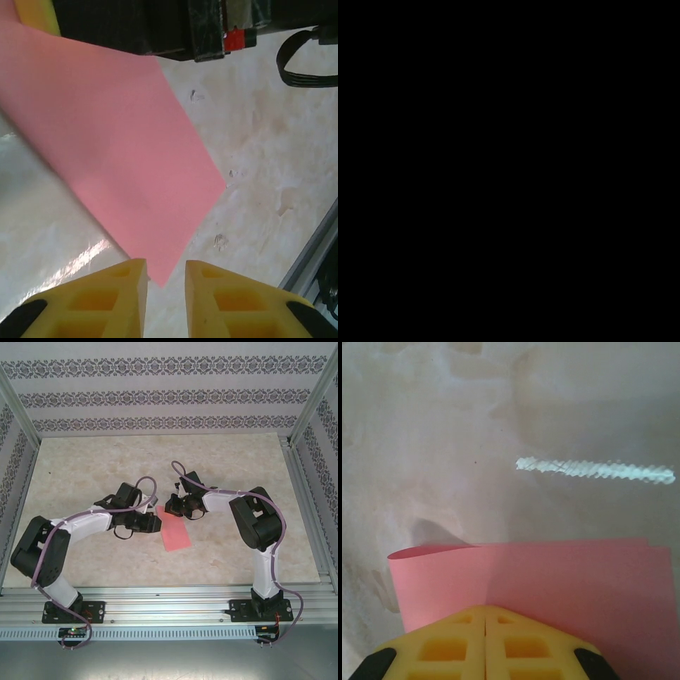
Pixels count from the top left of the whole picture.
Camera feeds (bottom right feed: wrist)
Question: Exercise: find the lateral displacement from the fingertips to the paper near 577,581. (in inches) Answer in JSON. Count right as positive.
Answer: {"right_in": 1}

